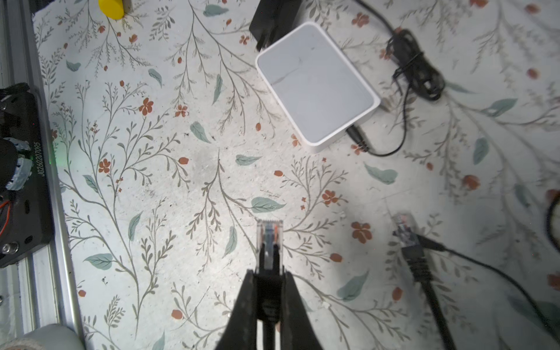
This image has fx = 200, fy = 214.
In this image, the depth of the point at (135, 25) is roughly 257 mm.
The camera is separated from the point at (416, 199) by 161 mm.
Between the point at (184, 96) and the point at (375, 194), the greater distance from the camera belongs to the point at (184, 96).
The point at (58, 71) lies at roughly 264 mm from the camera.
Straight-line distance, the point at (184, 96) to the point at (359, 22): 201 mm.
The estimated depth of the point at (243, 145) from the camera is 197 mm.
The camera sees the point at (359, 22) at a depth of 202 mm.
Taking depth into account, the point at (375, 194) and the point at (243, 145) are 128 mm apart.
